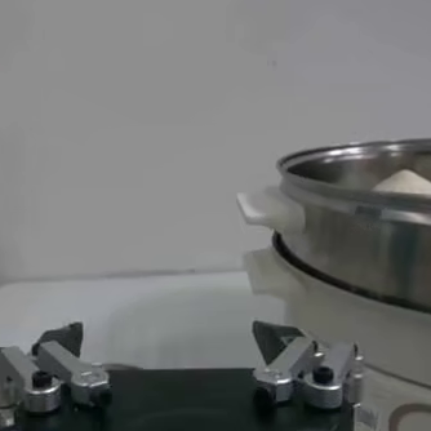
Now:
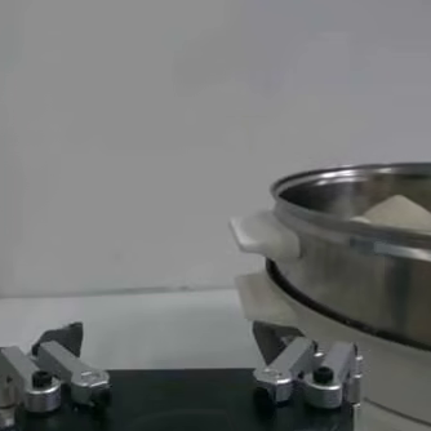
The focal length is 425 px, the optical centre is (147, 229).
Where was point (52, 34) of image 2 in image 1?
[58, 18]
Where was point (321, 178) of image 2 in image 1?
[328, 156]
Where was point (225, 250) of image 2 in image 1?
[233, 233]
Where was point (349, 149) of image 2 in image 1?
[357, 129]
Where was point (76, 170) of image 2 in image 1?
[84, 155]
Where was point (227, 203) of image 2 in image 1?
[235, 185]
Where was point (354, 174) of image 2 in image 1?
[361, 152]
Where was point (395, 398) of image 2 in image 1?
[401, 363]
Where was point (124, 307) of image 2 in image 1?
[133, 290]
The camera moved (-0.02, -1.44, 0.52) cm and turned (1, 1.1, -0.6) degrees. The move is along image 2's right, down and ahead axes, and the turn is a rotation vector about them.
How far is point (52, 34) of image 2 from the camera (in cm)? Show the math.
Same point in image 1: (58, 18)
Lens distortion: small
Corrected for the turn = (58, 18) rotated by (-1, -1.1, 0.6) degrees = (52, 25)
Disparity in y = 25 - 34 = -9 px, too small to triangulate
Depth ≈ 59.8 cm
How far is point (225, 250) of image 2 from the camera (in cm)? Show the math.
Same point in image 1: (233, 233)
Lens distortion: small
Corrected for the turn = (233, 233) rotated by (-1, -1.1, 0.6) degrees = (224, 241)
Disparity in y = 241 - 250 = -9 px, too small to triangulate
Depth ≈ 67.8 cm
